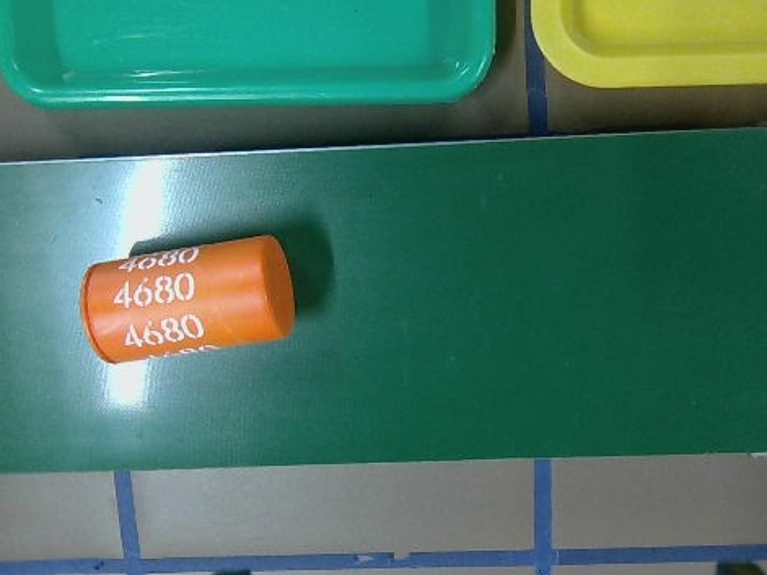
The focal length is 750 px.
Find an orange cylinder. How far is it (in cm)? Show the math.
Pixel: (209, 297)
Edge pixels: (81, 316), (291, 284)
Size in the image = sqrt((291 - 81)^2 + (316 - 284)^2) = 212 px
True size: about 9.1 cm
Depth = focal length * true size / size in the image = 750 * 9.1 / 212 = 32.2 cm
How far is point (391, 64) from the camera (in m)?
0.394
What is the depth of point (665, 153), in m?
0.334
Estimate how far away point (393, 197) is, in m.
0.343
